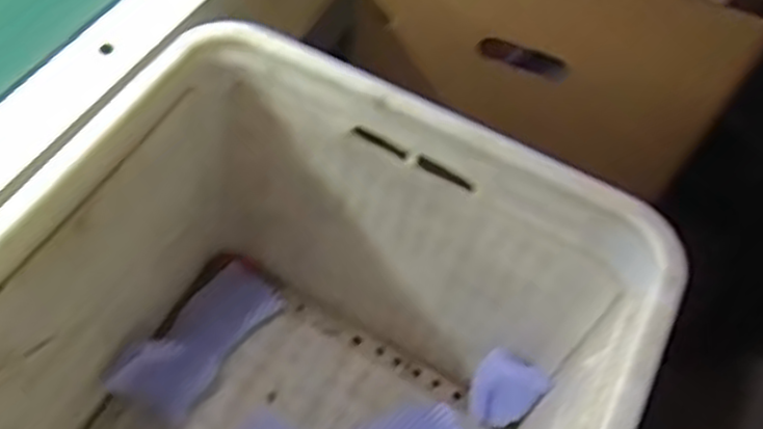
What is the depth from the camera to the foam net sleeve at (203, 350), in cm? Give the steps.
Edges: (255, 270), (137, 405)
True size parallel to the image plane ≈ 15.6 cm
Apparent size = √((255 − 137)² + (405 − 270)²) = 179 px
Focal length ≈ 790 px
Depth = focal length × true size / apparent size = 790 × 15.6 / 179 = 68.8 cm
